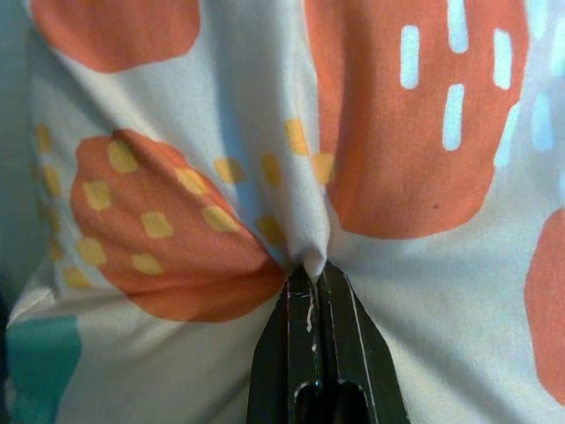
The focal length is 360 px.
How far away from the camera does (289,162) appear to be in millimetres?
87

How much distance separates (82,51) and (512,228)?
120mm

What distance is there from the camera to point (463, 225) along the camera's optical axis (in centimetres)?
9.1

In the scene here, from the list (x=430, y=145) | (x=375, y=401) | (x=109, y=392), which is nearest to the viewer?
(x=375, y=401)

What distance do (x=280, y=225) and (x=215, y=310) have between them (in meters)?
0.034

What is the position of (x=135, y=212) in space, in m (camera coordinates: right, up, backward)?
(-0.041, 0.000, -0.099)

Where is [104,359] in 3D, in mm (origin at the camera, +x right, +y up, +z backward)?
(-56, -46, -111)

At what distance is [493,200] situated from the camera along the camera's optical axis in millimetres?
93

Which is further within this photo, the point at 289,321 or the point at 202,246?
the point at 202,246

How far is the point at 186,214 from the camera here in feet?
0.319

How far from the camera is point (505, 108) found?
0.087m

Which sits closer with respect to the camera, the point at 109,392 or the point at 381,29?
the point at 381,29

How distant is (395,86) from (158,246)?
74 millimetres

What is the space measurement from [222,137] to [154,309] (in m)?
0.057

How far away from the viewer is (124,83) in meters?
0.092

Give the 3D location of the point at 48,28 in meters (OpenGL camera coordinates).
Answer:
(-0.060, 0.046, -0.091)

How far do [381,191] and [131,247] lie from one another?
7.0 cm

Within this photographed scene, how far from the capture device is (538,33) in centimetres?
8.9

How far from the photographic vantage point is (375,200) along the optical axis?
0.090 meters

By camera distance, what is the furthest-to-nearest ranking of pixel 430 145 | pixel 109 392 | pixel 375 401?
pixel 109 392, pixel 430 145, pixel 375 401

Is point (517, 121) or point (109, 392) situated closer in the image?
point (517, 121)

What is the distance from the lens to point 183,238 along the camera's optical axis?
9.9 centimetres

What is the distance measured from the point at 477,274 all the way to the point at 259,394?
2.47 inches
